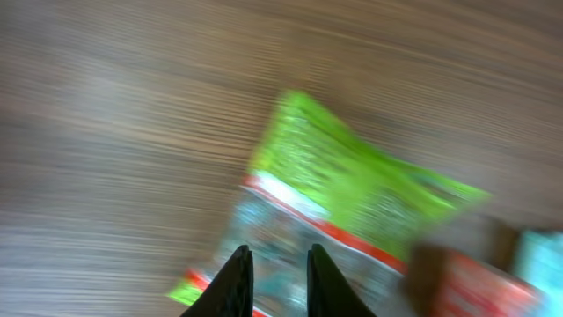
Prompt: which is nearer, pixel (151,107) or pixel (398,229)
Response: Pixel (151,107)

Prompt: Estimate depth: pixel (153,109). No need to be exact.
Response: 183mm

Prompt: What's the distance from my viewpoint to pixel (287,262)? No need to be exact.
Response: 210mm

